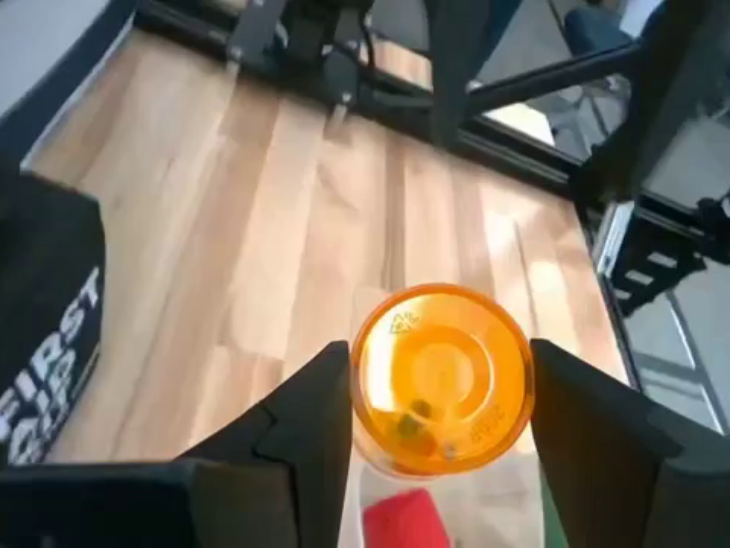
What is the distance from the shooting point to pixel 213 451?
62 millimetres

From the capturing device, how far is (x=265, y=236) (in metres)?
0.39

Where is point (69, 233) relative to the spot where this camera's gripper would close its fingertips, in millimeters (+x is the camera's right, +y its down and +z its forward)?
(-123, -34, 73)

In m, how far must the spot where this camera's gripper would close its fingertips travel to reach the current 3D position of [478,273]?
0.36

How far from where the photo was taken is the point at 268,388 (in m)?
0.31

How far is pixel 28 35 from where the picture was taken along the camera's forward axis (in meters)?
0.24

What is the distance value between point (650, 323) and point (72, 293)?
2.25 metres

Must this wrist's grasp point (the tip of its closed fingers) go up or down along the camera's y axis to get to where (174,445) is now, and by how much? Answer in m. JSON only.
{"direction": "down", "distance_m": 0.073}

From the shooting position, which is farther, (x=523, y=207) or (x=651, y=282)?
(x=651, y=282)

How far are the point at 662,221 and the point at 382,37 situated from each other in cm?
45.5

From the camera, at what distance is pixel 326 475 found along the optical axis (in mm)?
77

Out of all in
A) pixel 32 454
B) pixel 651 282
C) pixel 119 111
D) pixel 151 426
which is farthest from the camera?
pixel 651 282

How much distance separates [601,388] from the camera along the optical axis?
0.08m

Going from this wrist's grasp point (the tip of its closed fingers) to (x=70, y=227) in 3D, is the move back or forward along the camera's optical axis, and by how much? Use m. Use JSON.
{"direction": "forward", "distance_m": 0.074}

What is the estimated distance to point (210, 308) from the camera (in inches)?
13.08

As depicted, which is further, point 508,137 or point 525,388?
point 508,137

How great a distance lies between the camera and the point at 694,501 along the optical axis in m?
0.05

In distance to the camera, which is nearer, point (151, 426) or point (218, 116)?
point (151, 426)

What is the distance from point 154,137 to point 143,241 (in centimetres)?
10.8

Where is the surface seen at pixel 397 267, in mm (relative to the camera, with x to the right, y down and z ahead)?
(29, -6, 421)

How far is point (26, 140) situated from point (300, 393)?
1.022ft

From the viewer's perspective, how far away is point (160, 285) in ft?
1.08

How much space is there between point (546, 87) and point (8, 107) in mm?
451

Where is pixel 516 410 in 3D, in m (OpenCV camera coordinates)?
(0.030, 0.027, 0.095)

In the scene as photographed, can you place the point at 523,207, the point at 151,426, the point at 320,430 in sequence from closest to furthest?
the point at 320,430
the point at 151,426
the point at 523,207

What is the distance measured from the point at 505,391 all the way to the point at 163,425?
0.24 m

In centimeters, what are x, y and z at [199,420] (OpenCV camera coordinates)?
(-9.4, 8.4, 28.6)
